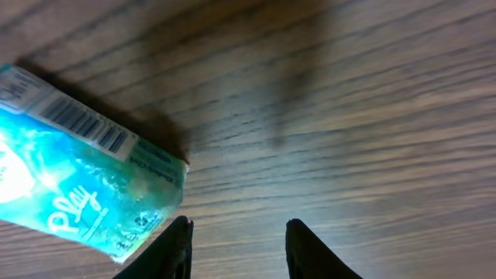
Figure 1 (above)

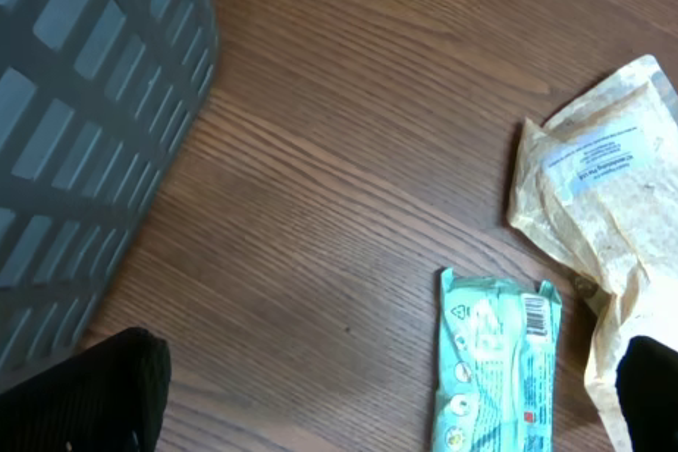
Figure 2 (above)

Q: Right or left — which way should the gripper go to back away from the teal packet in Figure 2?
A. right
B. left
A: B
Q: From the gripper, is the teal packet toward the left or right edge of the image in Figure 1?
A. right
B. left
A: B
